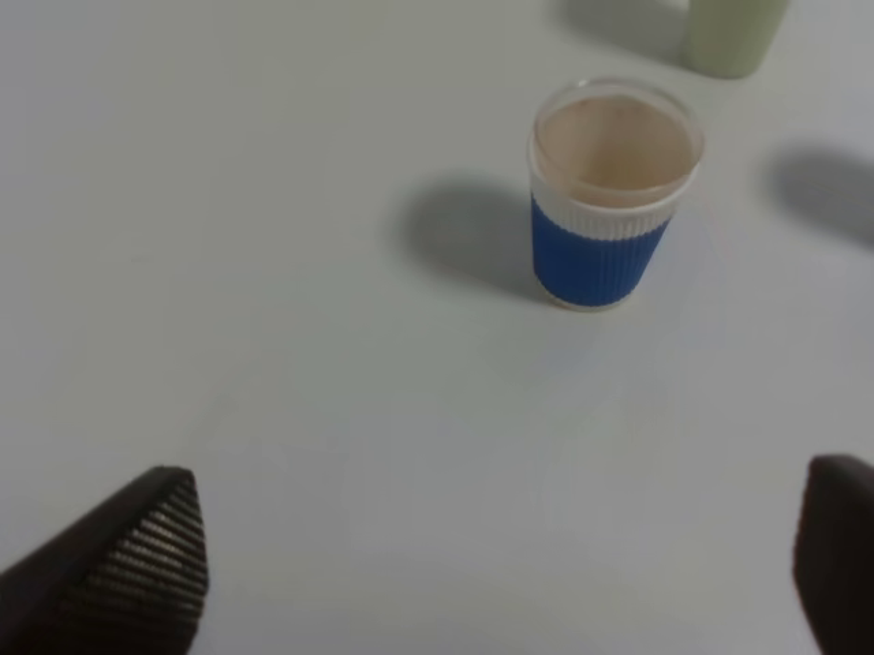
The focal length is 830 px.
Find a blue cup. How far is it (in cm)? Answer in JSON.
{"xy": [596, 231], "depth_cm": 22.7}
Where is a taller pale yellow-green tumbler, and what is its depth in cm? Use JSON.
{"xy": [729, 37], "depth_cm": 30.6}
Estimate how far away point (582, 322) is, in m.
0.264
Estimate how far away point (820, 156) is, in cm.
30.2
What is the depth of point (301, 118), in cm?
31.4
